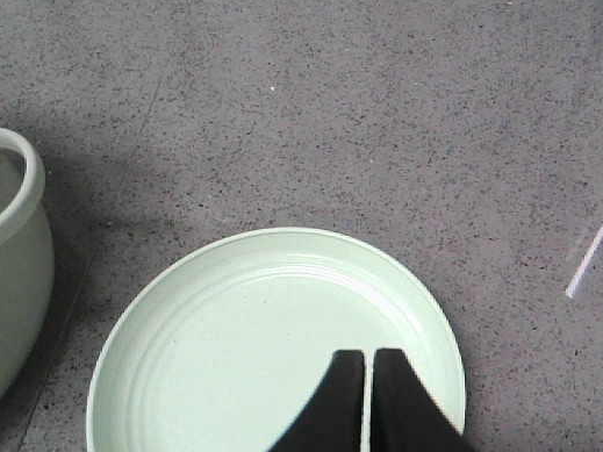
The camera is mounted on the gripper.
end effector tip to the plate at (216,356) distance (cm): 24
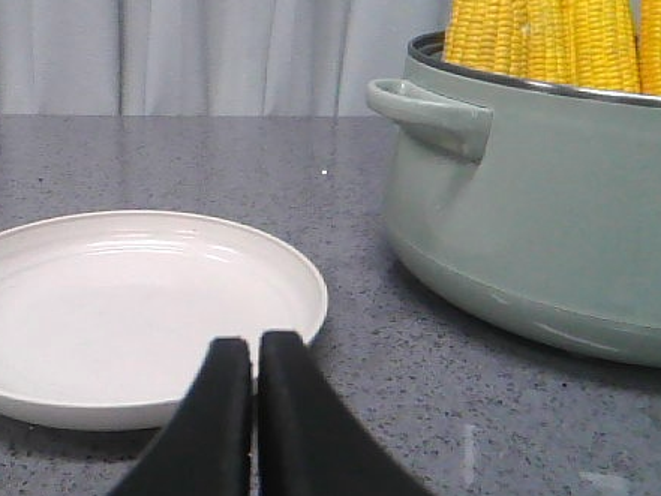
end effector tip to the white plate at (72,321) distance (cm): 27
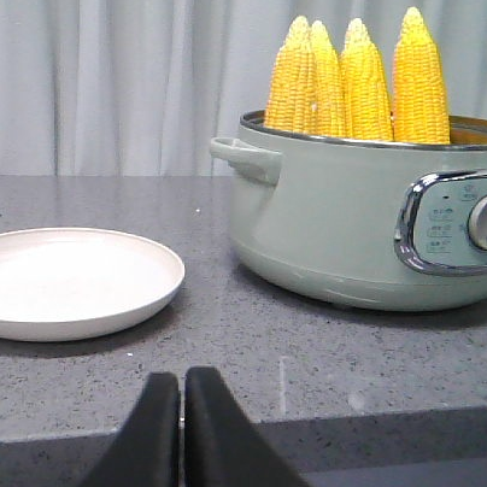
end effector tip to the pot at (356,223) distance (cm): 33
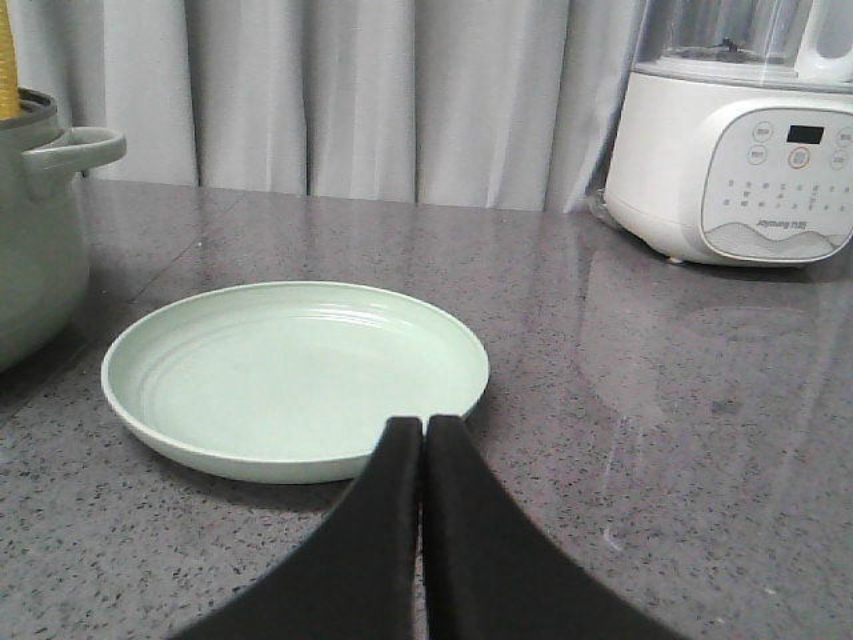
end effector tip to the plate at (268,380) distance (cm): 26
